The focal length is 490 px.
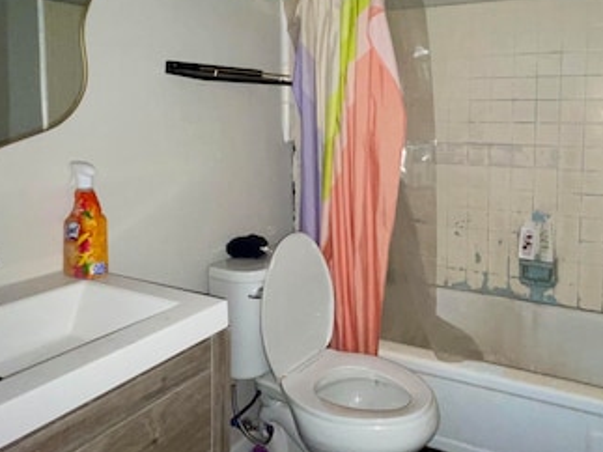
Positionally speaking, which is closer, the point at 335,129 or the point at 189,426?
the point at 189,426

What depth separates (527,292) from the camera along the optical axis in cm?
224

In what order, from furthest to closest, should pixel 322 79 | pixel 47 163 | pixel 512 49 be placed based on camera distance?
pixel 512 49, pixel 322 79, pixel 47 163

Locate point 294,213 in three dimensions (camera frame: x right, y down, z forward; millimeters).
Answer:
(-10, -62, 2074)

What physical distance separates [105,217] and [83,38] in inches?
18.0

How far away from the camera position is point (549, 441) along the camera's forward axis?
166 centimetres

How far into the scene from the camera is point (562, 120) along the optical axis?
6.61 feet

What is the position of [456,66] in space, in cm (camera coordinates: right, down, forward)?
(78, -80, 226)

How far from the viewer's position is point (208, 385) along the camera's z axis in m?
1.12

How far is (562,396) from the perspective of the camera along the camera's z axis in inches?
62.4

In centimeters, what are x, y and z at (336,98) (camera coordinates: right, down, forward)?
(13, -46, 169)

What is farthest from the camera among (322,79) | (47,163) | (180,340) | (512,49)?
(512,49)

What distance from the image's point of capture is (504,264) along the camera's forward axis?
7.48ft

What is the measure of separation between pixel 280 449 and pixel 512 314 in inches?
46.6

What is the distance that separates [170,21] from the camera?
149 cm

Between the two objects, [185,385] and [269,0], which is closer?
[185,385]

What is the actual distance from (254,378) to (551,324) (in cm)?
138

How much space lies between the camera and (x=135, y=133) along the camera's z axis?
4.80 feet

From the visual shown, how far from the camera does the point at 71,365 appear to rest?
0.89 m

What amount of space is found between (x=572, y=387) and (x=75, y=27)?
6.02ft

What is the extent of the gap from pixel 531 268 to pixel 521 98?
2.68 feet

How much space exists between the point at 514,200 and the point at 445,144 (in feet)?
1.48

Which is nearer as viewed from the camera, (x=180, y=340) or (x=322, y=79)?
(x=180, y=340)
